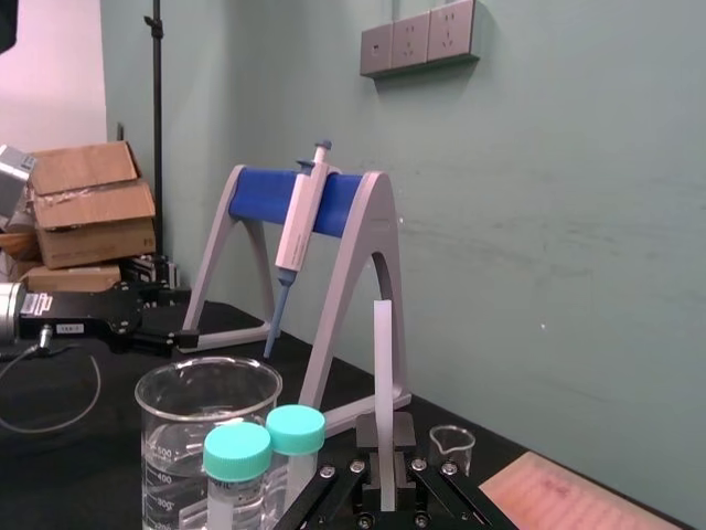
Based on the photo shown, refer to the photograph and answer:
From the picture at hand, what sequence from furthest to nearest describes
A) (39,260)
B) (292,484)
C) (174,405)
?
(39,260), (174,405), (292,484)

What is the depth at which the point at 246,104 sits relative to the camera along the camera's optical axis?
124.5 centimetres

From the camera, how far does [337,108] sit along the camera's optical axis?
3.229 feet

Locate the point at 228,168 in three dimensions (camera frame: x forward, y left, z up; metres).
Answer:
(1.350, 0.401, 0.323)

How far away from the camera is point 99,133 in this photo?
2.260 metres

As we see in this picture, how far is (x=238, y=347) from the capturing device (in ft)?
2.187

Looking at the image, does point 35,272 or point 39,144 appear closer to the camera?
point 35,272

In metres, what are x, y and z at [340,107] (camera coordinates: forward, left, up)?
(0.975, 0.039, 0.370)

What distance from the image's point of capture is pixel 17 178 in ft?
1.034

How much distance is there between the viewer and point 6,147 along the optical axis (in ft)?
1.059

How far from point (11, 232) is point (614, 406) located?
7.147 ft

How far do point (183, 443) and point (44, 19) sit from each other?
257.8 cm

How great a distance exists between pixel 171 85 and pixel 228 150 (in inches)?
19.27

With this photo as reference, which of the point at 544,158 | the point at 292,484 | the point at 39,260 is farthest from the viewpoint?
the point at 39,260

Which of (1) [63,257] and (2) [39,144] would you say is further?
(2) [39,144]

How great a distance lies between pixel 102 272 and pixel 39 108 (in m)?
1.086

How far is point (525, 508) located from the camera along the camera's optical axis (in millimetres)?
296

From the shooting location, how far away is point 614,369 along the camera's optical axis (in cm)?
62.7

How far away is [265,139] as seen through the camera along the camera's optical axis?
3.912 feet

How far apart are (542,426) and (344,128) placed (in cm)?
71.3

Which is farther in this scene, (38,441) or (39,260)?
(39,260)

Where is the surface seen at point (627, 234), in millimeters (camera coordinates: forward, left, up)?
(600, -375, 52)

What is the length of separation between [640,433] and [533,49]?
0.591 metres
